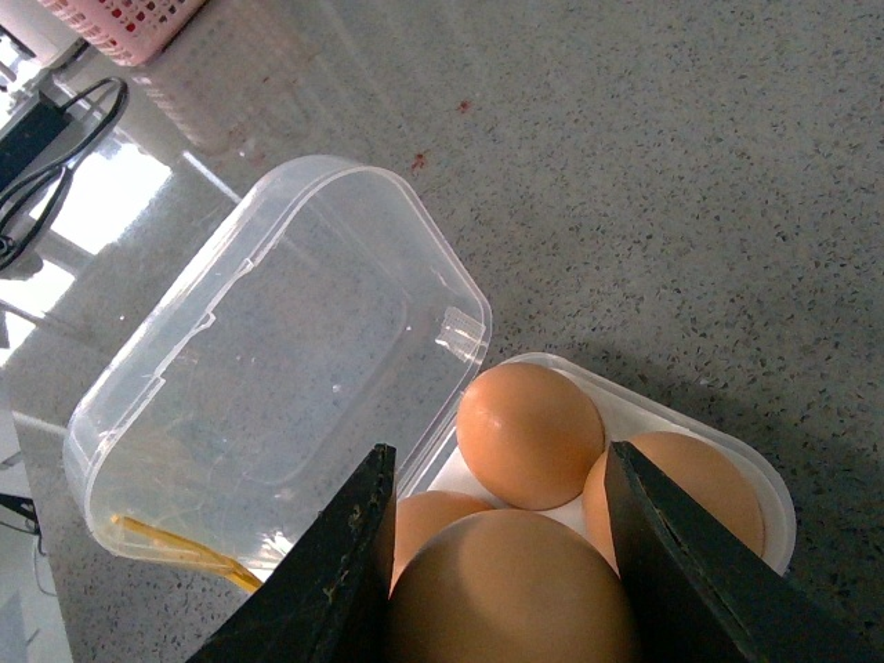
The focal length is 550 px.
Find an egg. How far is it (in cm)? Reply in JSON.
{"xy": [529, 428], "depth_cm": 15.3}
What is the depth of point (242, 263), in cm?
11.3
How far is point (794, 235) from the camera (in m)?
0.193
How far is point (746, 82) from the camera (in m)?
0.238
